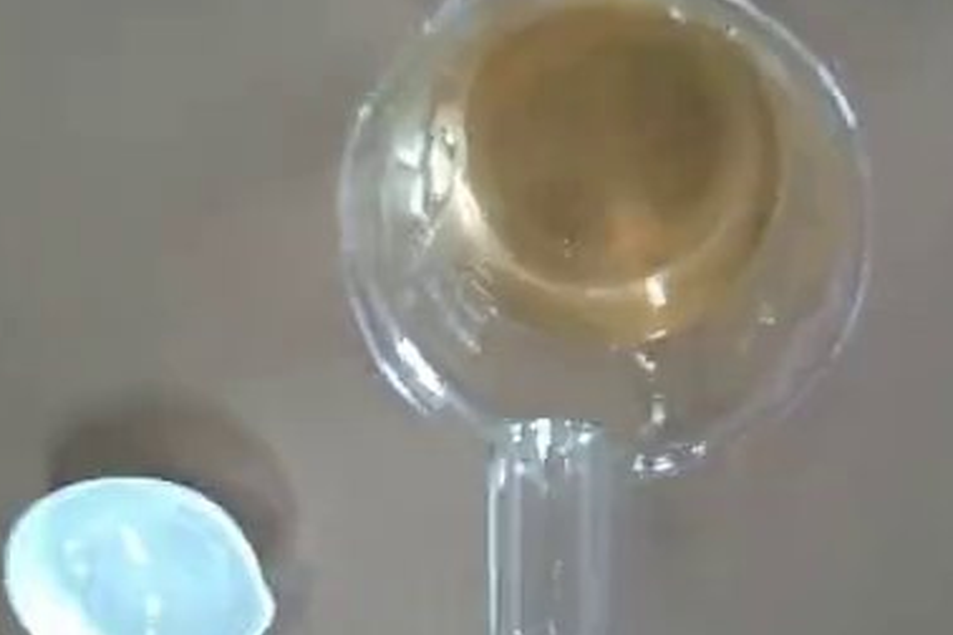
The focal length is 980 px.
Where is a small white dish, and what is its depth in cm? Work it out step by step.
Pixel: (132, 578)
Edge pixels: (6, 584), (265, 584)
Size in the image = 265 - 6 = 259 px
Actual size ≈ 6.8 cm
Depth = focal length · actual size / size in the image = 980 · 6.8 / 259 = 25.7 cm
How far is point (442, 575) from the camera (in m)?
0.283
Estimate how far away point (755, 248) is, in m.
0.232
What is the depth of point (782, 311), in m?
0.242
